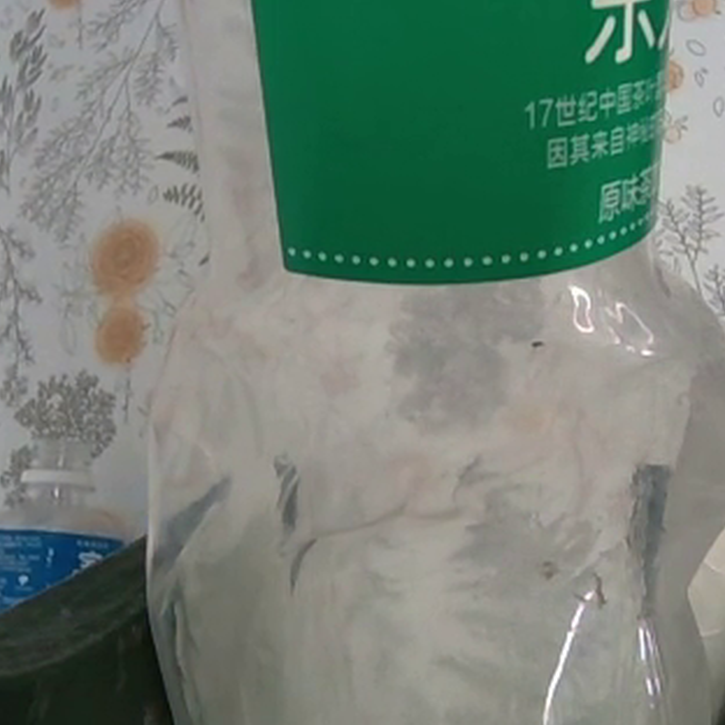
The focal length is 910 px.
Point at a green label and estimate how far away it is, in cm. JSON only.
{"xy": [461, 26], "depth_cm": 6.0}
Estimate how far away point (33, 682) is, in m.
0.061
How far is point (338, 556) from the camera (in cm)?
7.5
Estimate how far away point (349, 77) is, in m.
0.062
